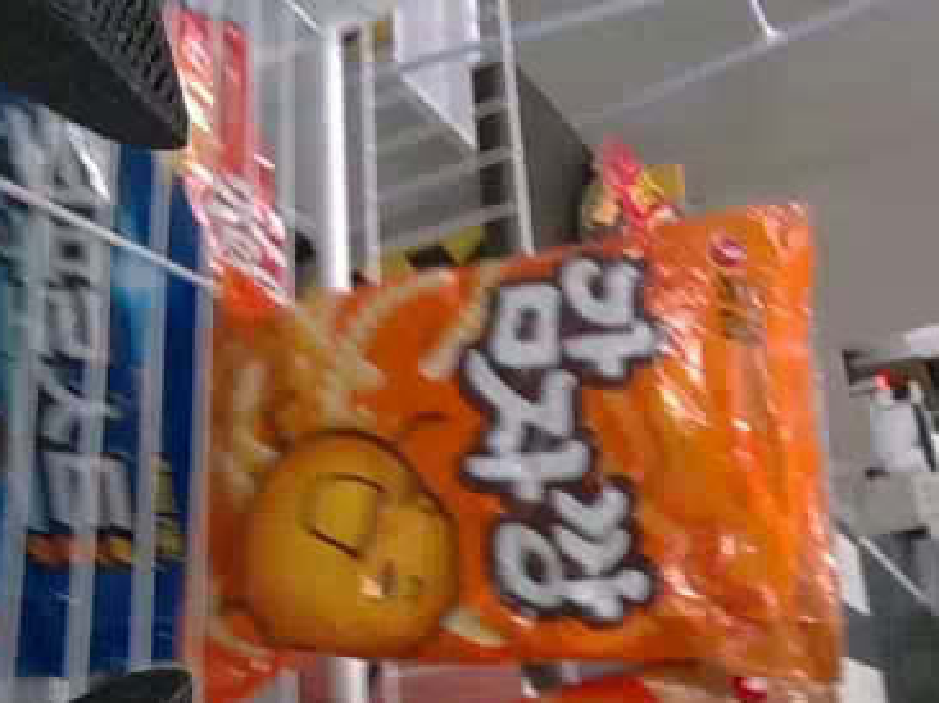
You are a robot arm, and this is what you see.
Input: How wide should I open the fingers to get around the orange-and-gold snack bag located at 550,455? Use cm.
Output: 13.3 cm
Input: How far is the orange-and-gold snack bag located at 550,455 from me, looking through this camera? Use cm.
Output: 32.1 cm
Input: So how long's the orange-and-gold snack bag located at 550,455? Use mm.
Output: 204 mm
